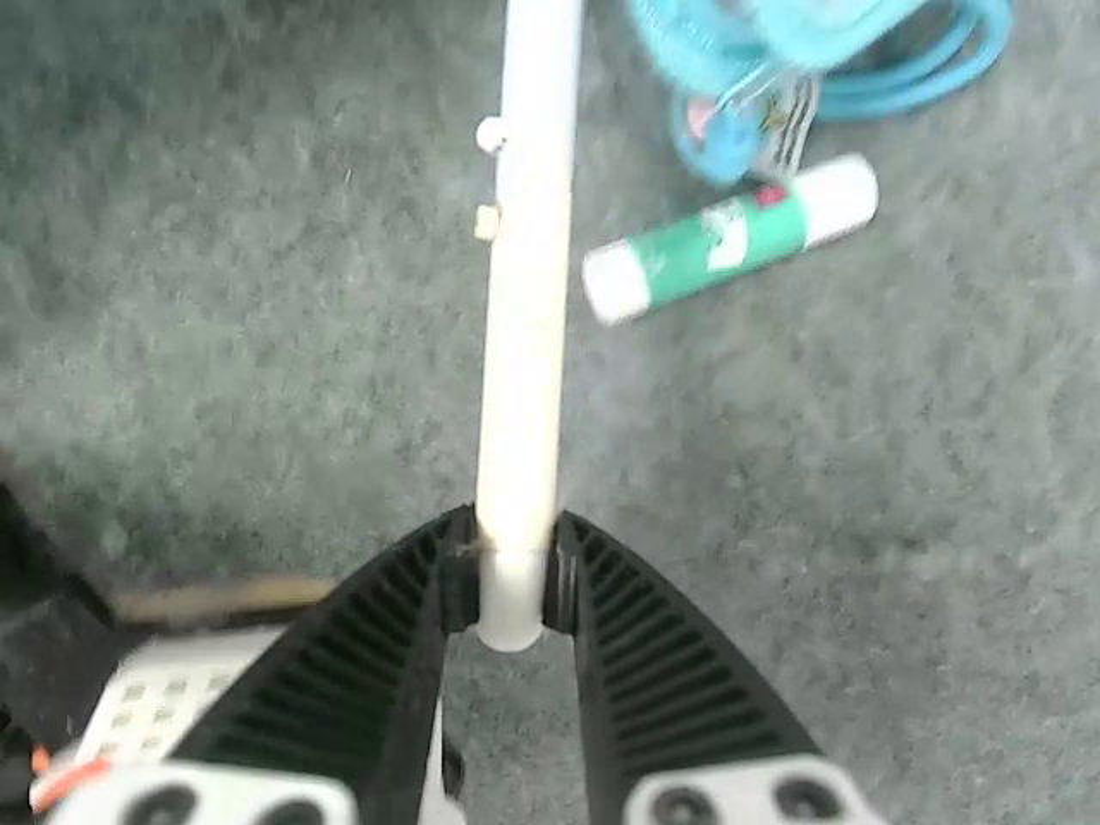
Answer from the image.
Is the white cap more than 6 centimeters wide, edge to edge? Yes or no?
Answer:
no
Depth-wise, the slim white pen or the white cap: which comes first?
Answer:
Should be the slim white pen.
